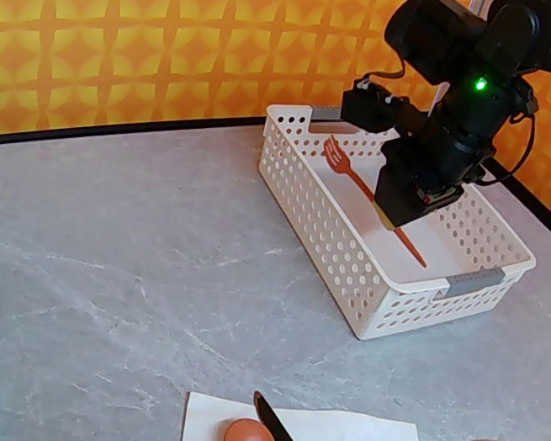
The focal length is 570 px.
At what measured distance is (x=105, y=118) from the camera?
683 mm

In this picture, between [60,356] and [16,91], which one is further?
[16,91]

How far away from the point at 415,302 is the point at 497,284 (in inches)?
4.00

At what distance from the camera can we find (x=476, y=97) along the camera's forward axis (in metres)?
0.41

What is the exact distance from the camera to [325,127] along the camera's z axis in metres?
0.74

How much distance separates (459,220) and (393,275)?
0.12 metres

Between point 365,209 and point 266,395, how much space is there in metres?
0.30

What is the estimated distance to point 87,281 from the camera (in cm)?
48.1

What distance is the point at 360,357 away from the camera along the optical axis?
1.630 feet

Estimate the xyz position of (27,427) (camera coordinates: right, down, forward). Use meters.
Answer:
(-0.172, 0.152, 0.355)

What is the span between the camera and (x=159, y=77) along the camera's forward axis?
68.3 cm

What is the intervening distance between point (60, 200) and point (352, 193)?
0.35 meters

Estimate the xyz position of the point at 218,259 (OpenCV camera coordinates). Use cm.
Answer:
(-5.5, 3.8, 54.7)

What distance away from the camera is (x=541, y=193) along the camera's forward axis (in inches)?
33.59

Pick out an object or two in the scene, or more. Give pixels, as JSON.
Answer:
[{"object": "fork", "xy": [344, 167]}]

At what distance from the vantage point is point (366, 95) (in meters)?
0.53

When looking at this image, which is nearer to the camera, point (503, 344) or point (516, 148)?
point (503, 344)

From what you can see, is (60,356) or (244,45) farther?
(244,45)
